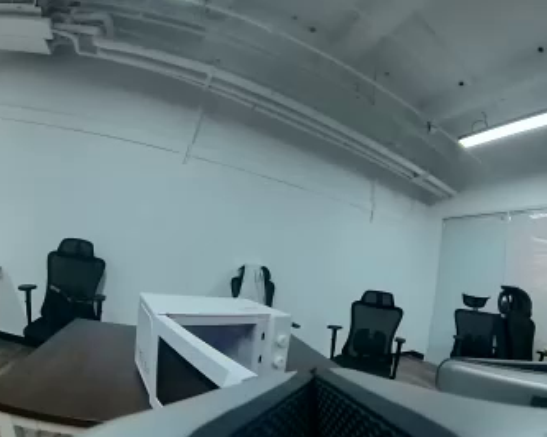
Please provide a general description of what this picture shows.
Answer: The picture shows a white microwave with its door open on a dark table in a room with pale walls, several black office chairs and exposed pipes near the ceiling.
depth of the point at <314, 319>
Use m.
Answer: It's roughly 2.77m from the lens.
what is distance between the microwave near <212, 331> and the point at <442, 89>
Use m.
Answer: I get 3.68m.
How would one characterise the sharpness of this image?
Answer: The image is somewhat soft, with limited fine detail.
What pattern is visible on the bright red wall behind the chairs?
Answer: The wall behind the chairs is not bright red; it is a pale, whitish colour and has only a few thin lines on it.
